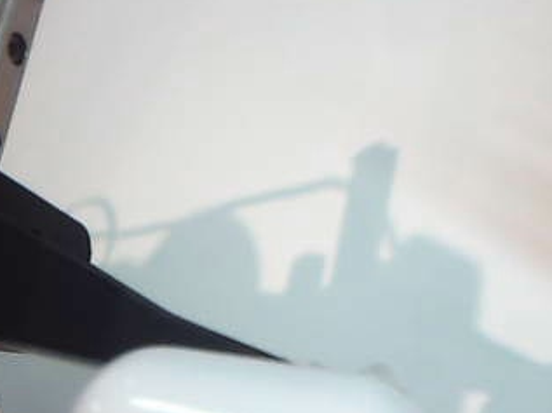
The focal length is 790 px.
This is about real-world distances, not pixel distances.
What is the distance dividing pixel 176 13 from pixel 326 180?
0.160m

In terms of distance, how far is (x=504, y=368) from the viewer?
23.6 centimetres

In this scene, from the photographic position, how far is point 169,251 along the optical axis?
358 mm

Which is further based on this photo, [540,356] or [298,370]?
[540,356]

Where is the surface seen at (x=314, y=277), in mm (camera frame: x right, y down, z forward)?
(14, 27, 299)

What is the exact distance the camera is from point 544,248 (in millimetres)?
244

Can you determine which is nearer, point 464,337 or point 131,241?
point 464,337

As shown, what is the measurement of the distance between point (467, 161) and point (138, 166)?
0.181m

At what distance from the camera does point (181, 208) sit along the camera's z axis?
36.5cm

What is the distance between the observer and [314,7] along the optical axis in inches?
14.20

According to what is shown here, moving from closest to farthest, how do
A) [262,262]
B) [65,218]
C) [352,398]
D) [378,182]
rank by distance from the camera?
[352,398] < [65,218] < [378,182] < [262,262]

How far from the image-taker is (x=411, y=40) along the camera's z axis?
1.036 feet

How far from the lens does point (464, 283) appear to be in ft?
0.844

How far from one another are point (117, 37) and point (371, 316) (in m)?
0.252

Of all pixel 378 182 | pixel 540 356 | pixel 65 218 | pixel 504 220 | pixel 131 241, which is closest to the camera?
pixel 65 218

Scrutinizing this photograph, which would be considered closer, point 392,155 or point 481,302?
point 481,302

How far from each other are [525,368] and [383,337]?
0.175ft

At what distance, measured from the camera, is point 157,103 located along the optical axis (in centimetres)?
40.8

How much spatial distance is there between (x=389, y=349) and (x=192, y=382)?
186 millimetres

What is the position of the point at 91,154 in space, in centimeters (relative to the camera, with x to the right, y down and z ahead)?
(-9.5, -2.6, 42.7)

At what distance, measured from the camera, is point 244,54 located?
1.245ft

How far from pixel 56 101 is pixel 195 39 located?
10.7 centimetres

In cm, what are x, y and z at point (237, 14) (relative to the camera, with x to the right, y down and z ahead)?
(-1.8, -9.1, 39.5)
